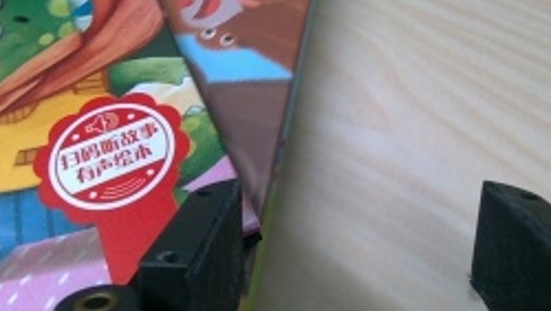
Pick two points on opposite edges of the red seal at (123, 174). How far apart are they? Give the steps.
True size ~ 3.1 cm
Edges: (71, 219), (180, 125)
Apparent size = sqrt((180 - 71)**2 + (219 - 125)**2) = 144 px
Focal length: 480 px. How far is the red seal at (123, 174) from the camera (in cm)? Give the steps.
Distance from the camera = focal length * true size / apparent size = 480 * 3.1 / 144 = 10.3 cm
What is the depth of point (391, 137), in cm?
16.1
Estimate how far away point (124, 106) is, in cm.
11.7
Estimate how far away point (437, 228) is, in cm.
14.4
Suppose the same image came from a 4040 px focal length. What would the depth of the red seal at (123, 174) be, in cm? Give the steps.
Distance from the camera = focal length * true size / apparent size = 4040 * 3.1 / 144 = 87.0 cm
